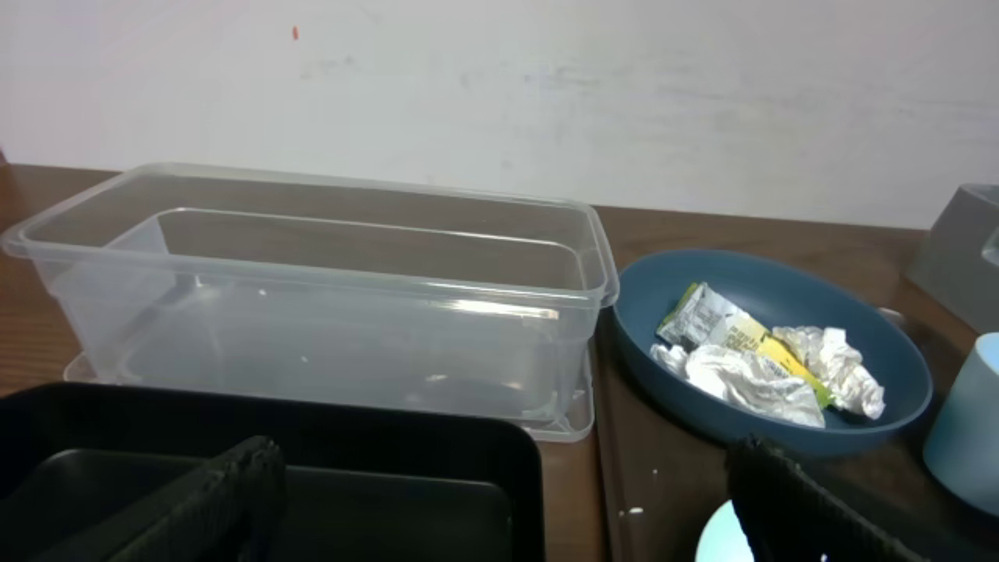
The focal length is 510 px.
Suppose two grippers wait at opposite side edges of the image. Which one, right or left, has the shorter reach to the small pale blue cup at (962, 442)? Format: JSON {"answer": "right"}
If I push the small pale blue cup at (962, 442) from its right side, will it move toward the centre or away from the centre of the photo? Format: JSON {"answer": "toward the centre"}
